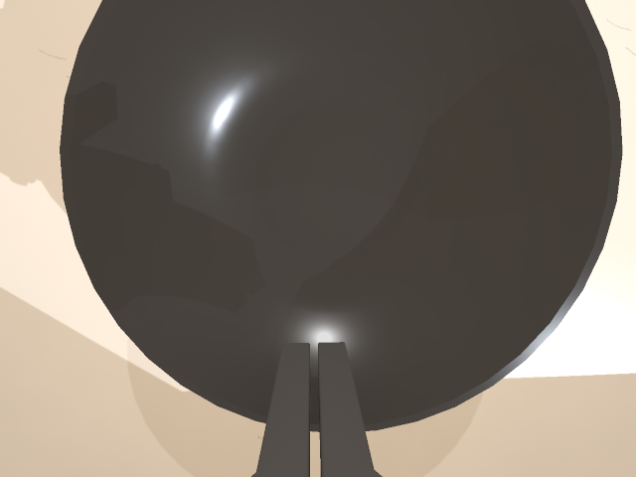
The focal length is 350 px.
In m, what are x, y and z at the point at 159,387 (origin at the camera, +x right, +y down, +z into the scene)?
(-0.079, 0.074, 0.173)

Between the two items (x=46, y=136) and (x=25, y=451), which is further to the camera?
(x=25, y=451)

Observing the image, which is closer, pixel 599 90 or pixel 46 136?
pixel 599 90

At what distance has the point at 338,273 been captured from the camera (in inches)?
6.06

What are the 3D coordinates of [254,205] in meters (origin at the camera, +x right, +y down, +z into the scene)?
(-0.027, -0.014, 0.147)

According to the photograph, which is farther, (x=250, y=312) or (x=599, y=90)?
(x=250, y=312)

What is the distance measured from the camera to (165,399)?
0.572 feet

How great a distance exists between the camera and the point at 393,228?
0.15m

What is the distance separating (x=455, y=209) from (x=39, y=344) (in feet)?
0.66

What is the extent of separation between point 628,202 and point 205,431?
0.744ft

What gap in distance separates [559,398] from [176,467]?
7.91 inches

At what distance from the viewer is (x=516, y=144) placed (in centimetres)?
12.3

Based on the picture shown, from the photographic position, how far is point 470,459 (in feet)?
0.60

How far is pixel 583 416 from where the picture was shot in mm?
177

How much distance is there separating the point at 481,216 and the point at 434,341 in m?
0.05

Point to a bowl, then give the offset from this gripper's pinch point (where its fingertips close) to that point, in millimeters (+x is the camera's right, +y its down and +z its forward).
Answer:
[341, 188], offset (11, -64, 24)

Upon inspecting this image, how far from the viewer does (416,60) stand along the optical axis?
0.13 m

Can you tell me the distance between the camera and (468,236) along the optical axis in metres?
0.14
